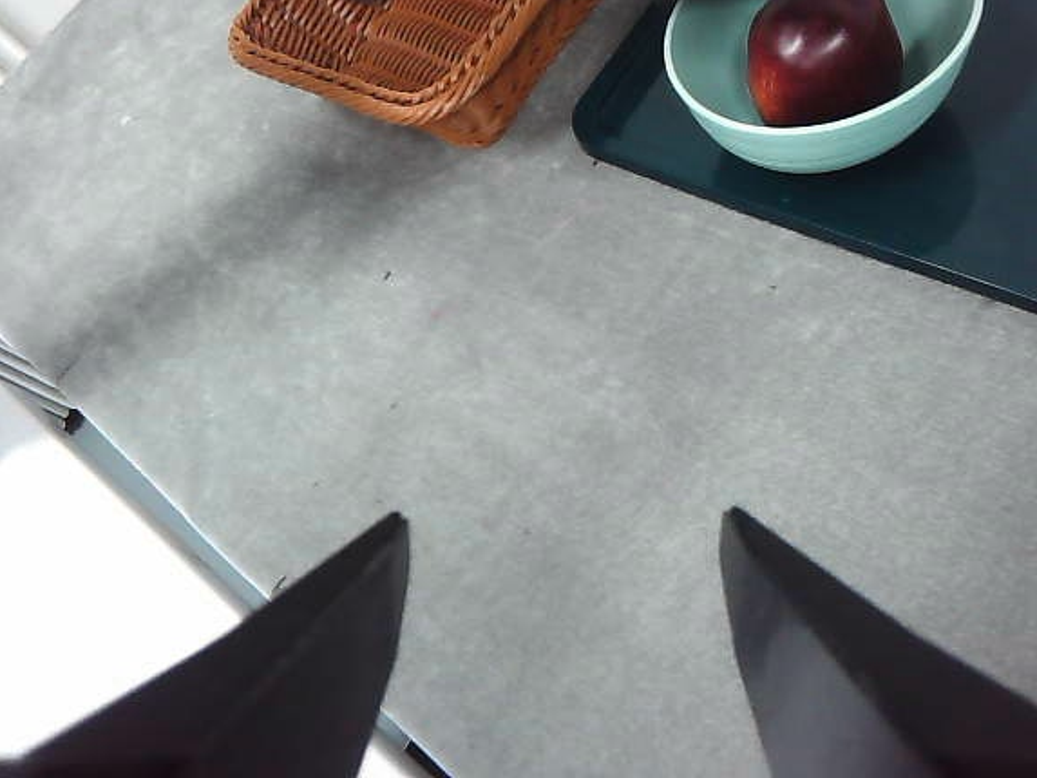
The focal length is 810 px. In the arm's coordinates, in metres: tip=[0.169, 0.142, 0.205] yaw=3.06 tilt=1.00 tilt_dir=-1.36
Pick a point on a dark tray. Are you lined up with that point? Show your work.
Dark tray: at (999, 203)
Where the gripper would land if it went straight down: (782, 714)
Error right in the image ≈ 0.108 m
Error up in the image ≈ 0.177 m
Image right, in the arm's axes = (cos(yaw), sin(yaw)) = (cos(3.06), sin(3.06)) = (-0.997, 0.082)
Image up, in the arm's axes = (-sin(yaw), cos(yaw)) = (-0.082, -0.997)
Move = error right * image right + error up * image up = 0.108 * (-0.997, 0.082) + 0.177 * (-0.082, -0.997) = (-0.122, -0.168) m
New position = tip + move = (0.169, 0.142) + (-0.122, -0.168) = (0.047, -0.026) m
Distance to move = sqrt((-0.122)^2 + (-0.168)^2) = 0.208 m
Lined up (within 0.02 m)? 0.208 >= 0.02, so no
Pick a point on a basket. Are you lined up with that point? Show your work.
Basket: at (431, 62)
Where the gripper would land if it went straight down: (782, 714)
Error right in the image ≈ -0.151 m
Error up in the image ≈ 0.354 m
Image right, in the arm's axes = (cos(yaw), sin(yaw)) = (cos(3.06), sin(3.06)) = (-0.997, 0.082)
Image up, in the arm's axes = (-sin(yaw), cos(yaw)) = (-0.082, -0.997)
Move = error right * image right + error up * image up = -0.151 * (-0.997, 0.082) + 0.354 * (-0.082, -0.997) = (0.122, -0.365) m
New position = tip + move = (0.169, 0.142) + (0.122, -0.365) = (0.291, -0.223) m
Distance to move = sqrt(0.122^2 + (-0.365)^2) = 0.385 m
Lined up (within 0.02 m)? 0.385 >= 0.02, so no
